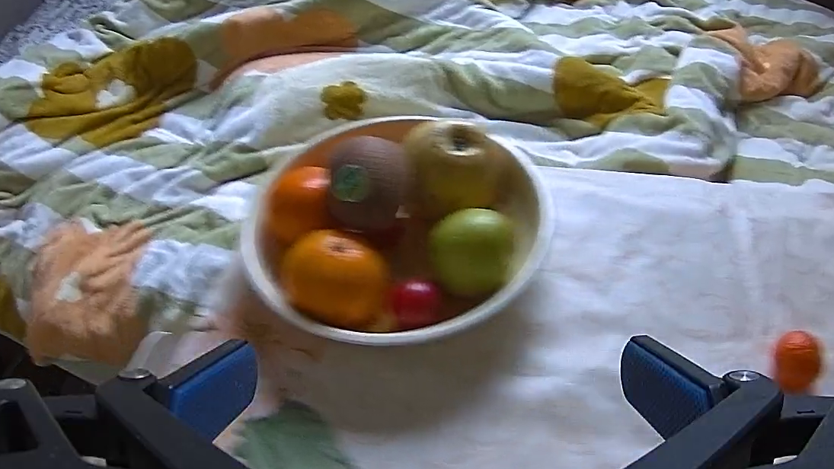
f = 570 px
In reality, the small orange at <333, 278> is six centimetres wide.
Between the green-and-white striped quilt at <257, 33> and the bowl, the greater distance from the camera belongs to the green-and-white striped quilt.
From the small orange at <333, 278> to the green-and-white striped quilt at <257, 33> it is seventy-one centimetres.
